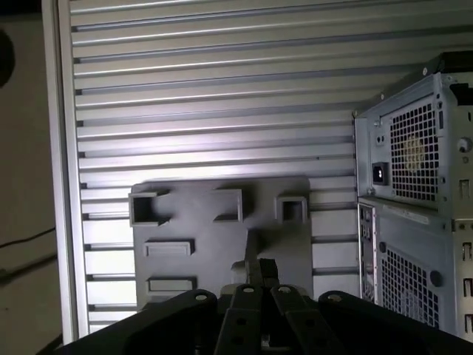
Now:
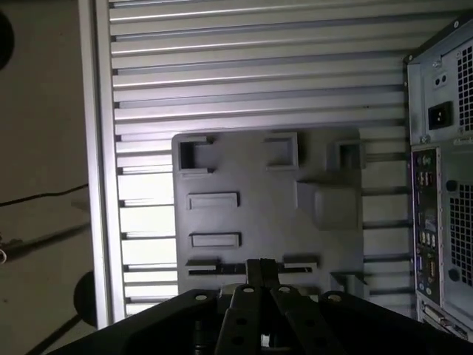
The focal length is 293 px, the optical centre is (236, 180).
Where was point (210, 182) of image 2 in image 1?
[165, 230]
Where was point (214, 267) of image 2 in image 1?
hidden
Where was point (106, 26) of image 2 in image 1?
[70, 80]
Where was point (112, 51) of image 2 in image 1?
[76, 104]
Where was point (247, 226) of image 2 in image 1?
[201, 271]
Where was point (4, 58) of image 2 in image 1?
[6, 75]
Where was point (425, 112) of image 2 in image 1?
[370, 165]
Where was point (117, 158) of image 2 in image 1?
[82, 205]
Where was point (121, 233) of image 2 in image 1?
[86, 275]
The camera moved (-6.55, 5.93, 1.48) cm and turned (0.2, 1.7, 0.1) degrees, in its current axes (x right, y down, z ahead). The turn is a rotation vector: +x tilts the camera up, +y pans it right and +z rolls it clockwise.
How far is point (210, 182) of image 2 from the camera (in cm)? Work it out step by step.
In image 1: (165, 230)
Lens distortion: small
Corrected for the turn = (165, 230) rotated by (-0.2, -1.7, -0.1) degrees = (156, 232)
Parallax in x = 156 - 210 = -54 px
Pixels from centre = 156 - 236 = -80 px
Depth = (focal length * move right - pixels from centre * move ahead) / parallax = (293 * (-6.55) - (-80) * 1.48) / (-54) = (-1919.15 - (-118.4)) / (-54) = -1800.75 / (-54) = 33.3 cm
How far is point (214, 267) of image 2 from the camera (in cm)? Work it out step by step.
In image 1: hidden, so can't triangulate
Depth: about 32.0 cm
